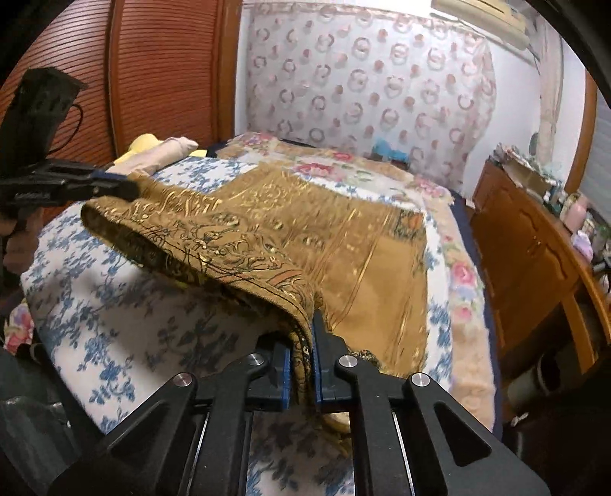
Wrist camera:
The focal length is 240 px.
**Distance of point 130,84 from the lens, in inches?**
24.7 inches.

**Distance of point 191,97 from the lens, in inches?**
39.7 inches.

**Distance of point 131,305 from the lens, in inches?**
7.4 inches.

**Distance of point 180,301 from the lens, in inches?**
8.0 inches.

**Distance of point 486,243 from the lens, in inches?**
53.4 inches.

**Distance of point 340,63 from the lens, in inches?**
59.3 inches.

